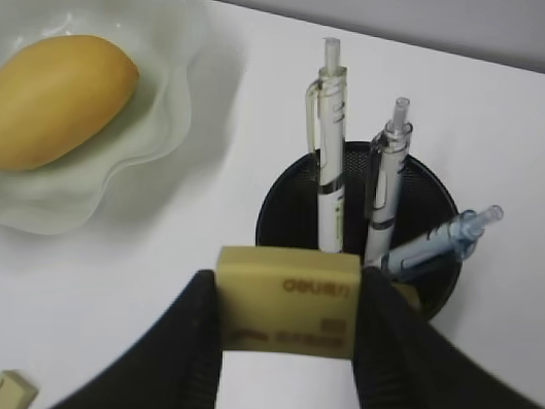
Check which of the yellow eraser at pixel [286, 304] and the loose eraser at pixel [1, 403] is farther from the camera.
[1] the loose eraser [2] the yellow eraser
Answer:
[1]
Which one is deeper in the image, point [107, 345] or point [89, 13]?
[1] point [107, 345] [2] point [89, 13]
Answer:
[2]
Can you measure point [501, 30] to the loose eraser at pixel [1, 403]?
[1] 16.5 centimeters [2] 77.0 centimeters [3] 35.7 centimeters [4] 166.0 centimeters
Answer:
[3]
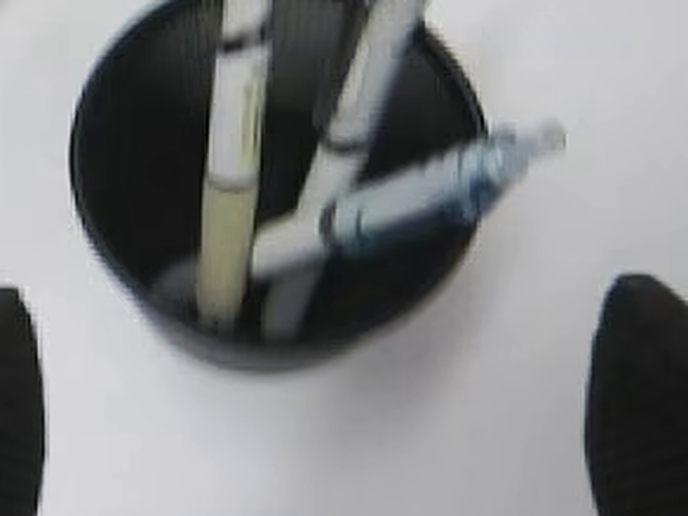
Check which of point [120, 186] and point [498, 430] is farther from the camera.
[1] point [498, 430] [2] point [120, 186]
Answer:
[1]
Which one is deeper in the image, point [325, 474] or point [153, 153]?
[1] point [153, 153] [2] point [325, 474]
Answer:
[2]
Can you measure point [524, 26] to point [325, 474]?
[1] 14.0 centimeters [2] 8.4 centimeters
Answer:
[1]
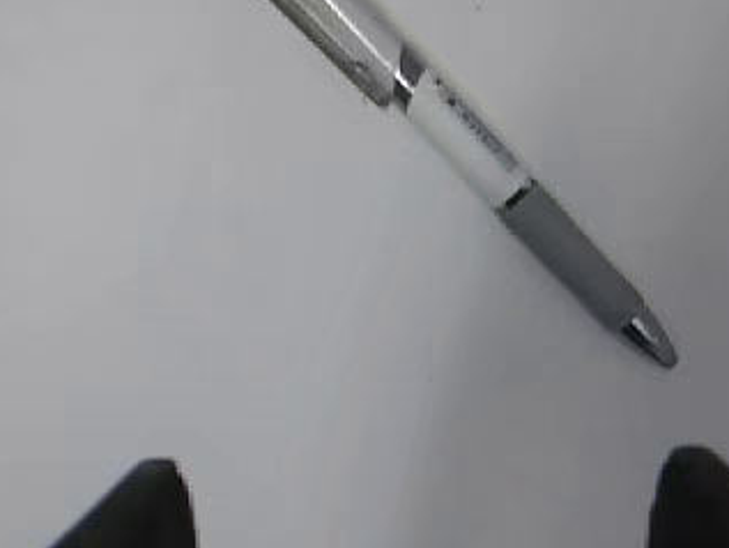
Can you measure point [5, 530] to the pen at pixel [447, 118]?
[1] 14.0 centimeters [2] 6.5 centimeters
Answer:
[1]
